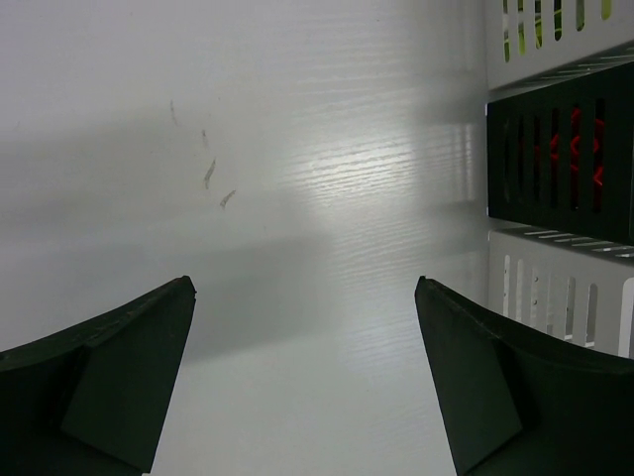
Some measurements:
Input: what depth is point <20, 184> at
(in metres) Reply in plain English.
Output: Point <20, 184> sits 0.211 m from the camera.
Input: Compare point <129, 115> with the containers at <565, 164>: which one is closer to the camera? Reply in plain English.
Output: For point <129, 115> versus the containers at <565, 164>, closer to the camera is the containers at <565, 164>.
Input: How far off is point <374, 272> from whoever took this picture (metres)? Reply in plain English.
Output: Measured from the camera, point <374, 272> is 0.254 m away.
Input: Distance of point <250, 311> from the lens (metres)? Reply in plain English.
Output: The distance between the camera and point <250, 311> comes out to 0.244 m.
